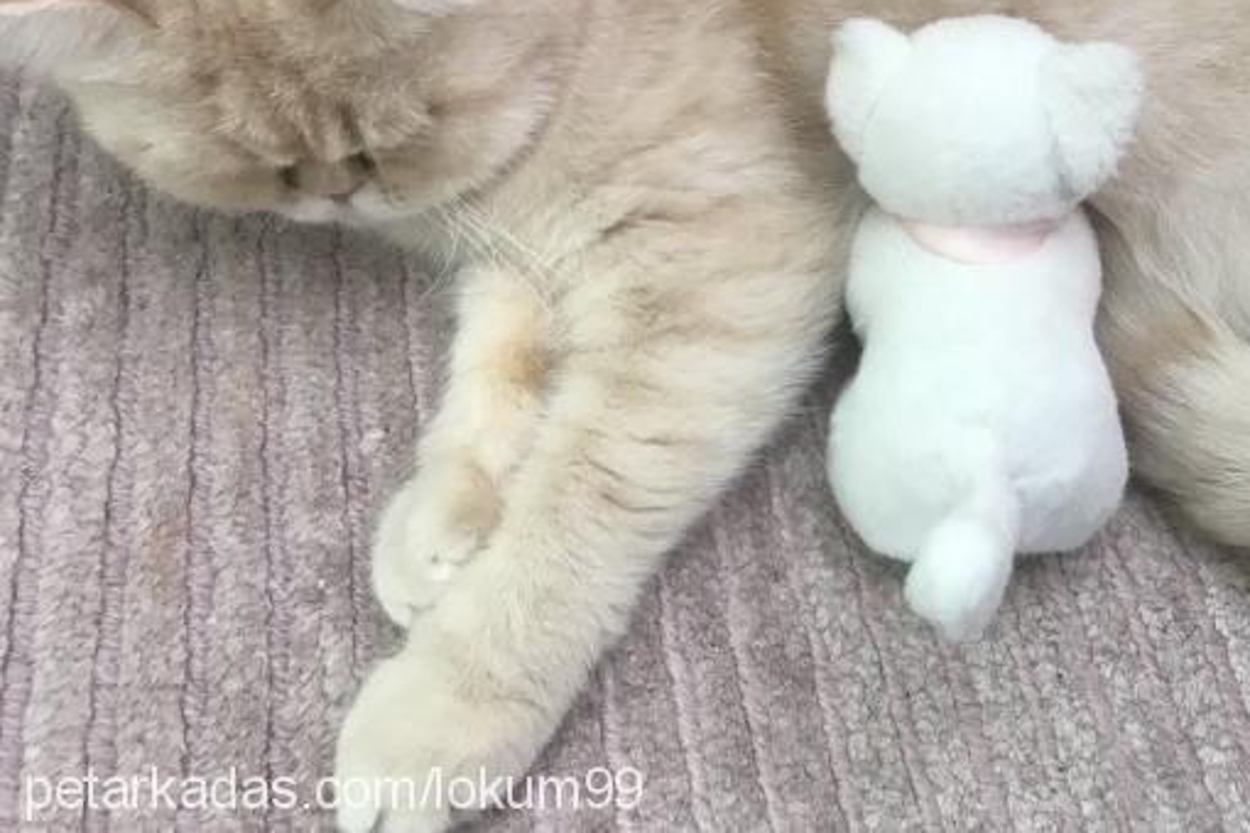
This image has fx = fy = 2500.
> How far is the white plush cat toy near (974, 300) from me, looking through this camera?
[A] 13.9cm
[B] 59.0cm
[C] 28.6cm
[B]
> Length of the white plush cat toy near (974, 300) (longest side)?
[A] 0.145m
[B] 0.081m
[A]
